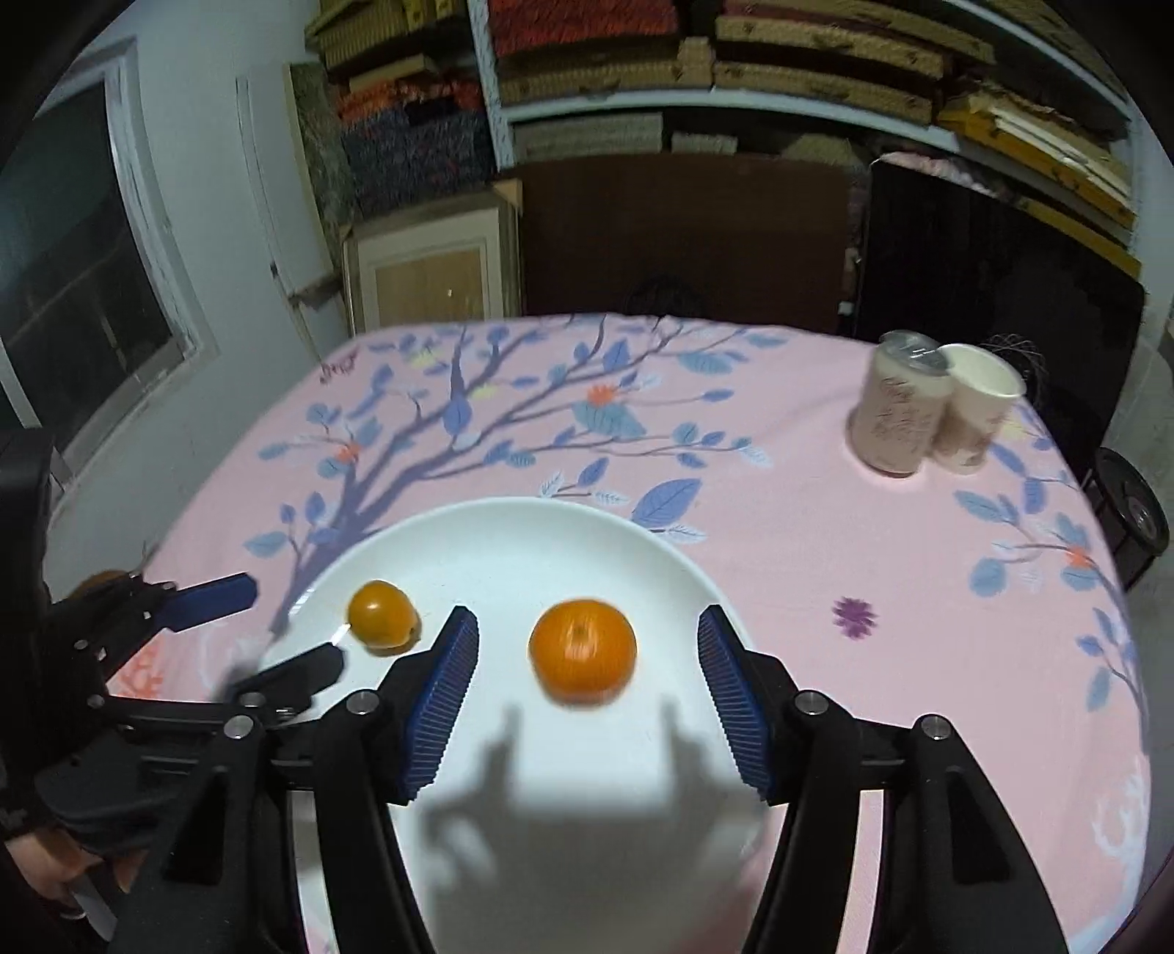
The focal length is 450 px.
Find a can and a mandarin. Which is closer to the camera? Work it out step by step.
Can: at (899, 423), depth ~ 25.0 cm
Mandarin: at (582, 650), depth ~ 18.1 cm
Compare the depths: 18.1 < 25.0
Closer to the camera: mandarin
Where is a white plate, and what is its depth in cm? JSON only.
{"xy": [514, 536], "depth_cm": 25.2}
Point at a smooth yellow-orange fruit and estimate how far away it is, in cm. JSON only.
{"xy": [382, 615], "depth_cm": 20.7}
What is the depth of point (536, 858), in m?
0.149
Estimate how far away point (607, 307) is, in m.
1.143
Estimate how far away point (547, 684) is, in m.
0.189
